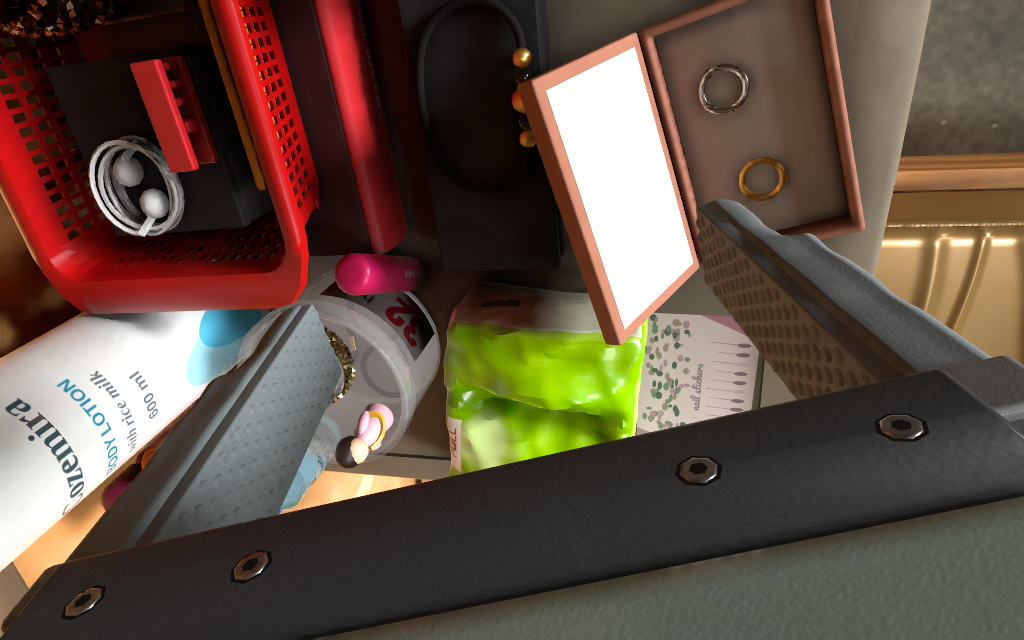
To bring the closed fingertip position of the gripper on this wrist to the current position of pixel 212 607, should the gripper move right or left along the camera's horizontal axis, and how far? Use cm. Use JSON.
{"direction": "left", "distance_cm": 3.1}

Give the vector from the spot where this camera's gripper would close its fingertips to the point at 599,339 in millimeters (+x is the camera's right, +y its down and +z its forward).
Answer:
(43, 17, 122)

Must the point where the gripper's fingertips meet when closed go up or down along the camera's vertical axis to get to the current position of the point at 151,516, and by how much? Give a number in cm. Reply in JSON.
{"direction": "down", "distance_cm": 4.0}

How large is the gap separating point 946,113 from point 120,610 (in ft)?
4.608

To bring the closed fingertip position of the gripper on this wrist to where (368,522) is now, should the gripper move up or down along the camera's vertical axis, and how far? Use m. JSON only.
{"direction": "down", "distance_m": 0.031}

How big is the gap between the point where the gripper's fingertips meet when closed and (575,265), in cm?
17.1

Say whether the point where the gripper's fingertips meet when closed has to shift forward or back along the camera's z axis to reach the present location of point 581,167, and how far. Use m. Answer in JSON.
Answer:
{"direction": "forward", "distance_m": 0.067}

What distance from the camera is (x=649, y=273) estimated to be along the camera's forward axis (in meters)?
0.286

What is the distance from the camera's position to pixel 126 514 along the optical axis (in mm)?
108

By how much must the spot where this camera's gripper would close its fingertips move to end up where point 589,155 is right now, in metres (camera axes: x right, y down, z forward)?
(0.032, -0.058, 0.070)

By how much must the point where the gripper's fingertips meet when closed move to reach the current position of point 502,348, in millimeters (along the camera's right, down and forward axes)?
(-4, 22, 128)

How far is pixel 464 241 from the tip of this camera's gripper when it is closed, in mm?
150

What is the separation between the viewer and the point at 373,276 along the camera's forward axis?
1.007 ft

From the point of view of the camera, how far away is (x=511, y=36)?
27.9cm

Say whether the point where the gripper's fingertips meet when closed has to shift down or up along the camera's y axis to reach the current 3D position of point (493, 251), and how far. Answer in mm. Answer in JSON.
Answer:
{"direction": "up", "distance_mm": 27}

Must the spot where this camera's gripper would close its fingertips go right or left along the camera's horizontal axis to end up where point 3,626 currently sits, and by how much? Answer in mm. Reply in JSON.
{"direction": "left", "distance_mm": 70}

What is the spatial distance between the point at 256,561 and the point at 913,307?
0.103 meters

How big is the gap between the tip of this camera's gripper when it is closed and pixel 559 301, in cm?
15.6

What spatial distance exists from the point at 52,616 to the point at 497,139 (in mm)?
261

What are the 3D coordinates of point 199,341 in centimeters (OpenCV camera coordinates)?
(-17.0, 1.2, 34.9)
